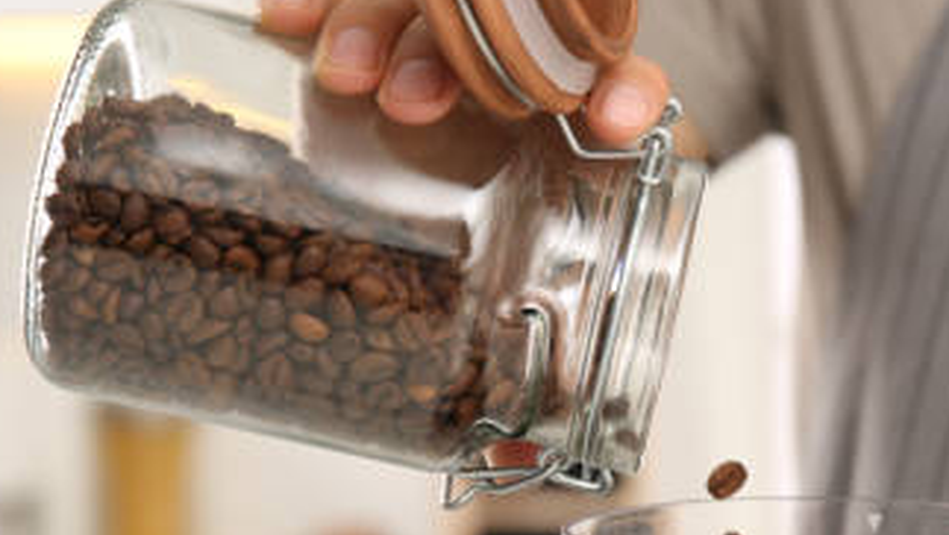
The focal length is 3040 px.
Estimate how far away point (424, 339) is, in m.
0.729
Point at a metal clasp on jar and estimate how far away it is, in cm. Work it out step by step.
Pixel: (600, 348)
Edges: (515, 492), (674, 98)
Span in the image = √((674 - 515)² + (492 - 98)²) = 425 px
Physical span ≈ 10.7 cm
Distance = focal length × physical span / span in the image = 3040 × 10.7 / 425 = 76.5 cm
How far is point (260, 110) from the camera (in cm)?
74.7
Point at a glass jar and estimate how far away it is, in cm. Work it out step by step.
Pixel: (348, 257)
Edges: (42, 174), (665, 345)
Span in the image = √((665 - 42)² + (345 - 174)²) = 646 px
Physical span ≈ 15.6 cm
Distance = focal length × physical span / span in the image = 3040 × 15.6 / 646 = 73.4 cm
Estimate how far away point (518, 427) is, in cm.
75.7
